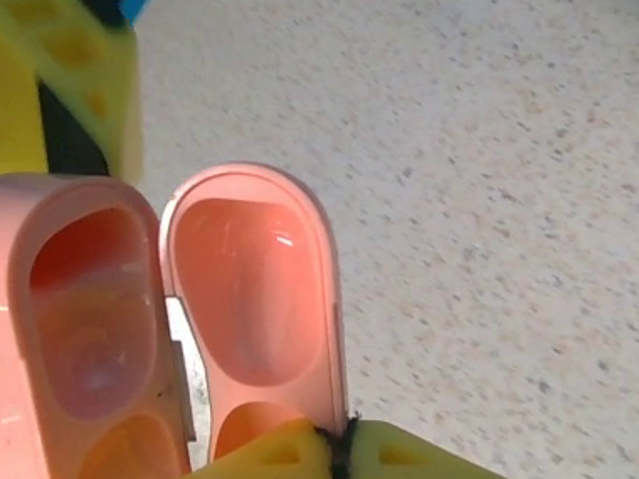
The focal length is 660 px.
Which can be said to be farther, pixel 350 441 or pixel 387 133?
pixel 387 133

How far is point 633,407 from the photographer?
0.255 m

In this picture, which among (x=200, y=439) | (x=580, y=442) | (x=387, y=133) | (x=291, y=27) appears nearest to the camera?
(x=200, y=439)

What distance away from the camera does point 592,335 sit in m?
0.272

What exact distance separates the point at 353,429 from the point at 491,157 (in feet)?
0.863

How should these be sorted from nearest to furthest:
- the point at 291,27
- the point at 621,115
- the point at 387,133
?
the point at 621,115 < the point at 387,133 < the point at 291,27

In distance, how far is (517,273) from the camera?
302mm

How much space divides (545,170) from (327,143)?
0.478 feet

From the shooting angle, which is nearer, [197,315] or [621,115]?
[197,315]

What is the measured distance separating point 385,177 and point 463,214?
5.8cm

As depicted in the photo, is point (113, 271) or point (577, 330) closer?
point (113, 271)

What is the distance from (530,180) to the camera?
0.311 meters

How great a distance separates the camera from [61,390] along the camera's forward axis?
0.079 meters

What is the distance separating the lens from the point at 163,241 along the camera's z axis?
82mm

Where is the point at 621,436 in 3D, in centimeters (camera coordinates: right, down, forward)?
(11.7, 7.6, 25.4)

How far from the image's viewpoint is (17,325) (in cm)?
7.2

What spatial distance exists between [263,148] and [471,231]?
0.581 ft

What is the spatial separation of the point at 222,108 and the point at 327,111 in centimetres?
10.8

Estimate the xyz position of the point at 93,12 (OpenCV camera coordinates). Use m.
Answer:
(-0.044, -0.044, 0.128)

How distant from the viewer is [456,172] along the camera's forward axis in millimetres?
340

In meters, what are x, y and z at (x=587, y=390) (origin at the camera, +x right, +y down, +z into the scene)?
(0.109, 0.062, 0.267)

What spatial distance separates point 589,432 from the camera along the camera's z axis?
0.262 m
